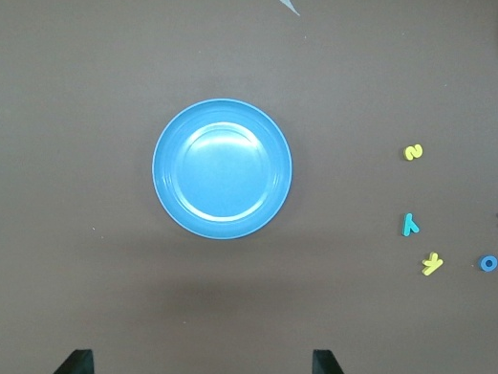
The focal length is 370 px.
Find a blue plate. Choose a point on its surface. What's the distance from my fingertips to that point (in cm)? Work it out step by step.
Where the fingertips would meet: pixel (204, 357), depth ≈ 16.4 cm
Blue plate: pixel (221, 161), depth ≈ 53.8 cm
Ahead = object depth - fingertip depth = 53.8 - 16.4 = 37.4 cm
Right of the fingertips ≈ 0.1 cm
Down from the fingertips ≈ -14.4 cm
Total distance = √(ahead² + right² + down²) = √(37.4² + 0.1² + (-14.4)²) = 40.1 cm
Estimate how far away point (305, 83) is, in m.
0.528
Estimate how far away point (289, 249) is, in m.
0.566
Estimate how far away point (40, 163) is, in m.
0.546
